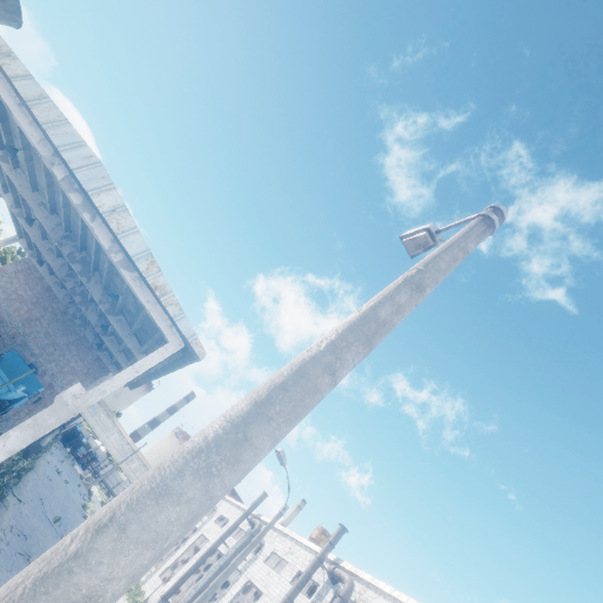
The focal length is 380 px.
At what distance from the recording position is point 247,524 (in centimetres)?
3654

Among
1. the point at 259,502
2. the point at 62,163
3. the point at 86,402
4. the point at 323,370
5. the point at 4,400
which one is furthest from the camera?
the point at 259,502

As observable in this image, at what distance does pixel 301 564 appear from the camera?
27.1 meters

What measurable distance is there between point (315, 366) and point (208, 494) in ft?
3.22

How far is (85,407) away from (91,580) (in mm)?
11066

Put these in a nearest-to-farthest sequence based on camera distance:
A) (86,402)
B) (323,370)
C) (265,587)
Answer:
(323,370) < (86,402) < (265,587)

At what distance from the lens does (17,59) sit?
12.3m

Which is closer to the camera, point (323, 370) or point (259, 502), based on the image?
point (323, 370)

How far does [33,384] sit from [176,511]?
2679cm

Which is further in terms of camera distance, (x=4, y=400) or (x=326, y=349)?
(x=4, y=400)

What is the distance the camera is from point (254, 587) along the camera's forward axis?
92.5ft

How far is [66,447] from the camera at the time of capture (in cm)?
6481

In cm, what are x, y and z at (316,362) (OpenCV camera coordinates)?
(11, 42, 255)

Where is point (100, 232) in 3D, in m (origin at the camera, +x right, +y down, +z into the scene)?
(-6.48, -2.24, 12.59)

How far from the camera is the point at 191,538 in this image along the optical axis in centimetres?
4082

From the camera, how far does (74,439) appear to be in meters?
65.8

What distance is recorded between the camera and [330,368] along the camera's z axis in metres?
2.56

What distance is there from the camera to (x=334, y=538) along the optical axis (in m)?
25.7

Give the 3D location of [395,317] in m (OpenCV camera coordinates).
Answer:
(0.77, 0.14, 3.00)

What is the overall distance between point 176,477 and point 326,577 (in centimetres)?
2860

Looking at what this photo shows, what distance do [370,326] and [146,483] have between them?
176 centimetres

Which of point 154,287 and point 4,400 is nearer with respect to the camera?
point 154,287

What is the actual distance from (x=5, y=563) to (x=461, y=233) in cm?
1894
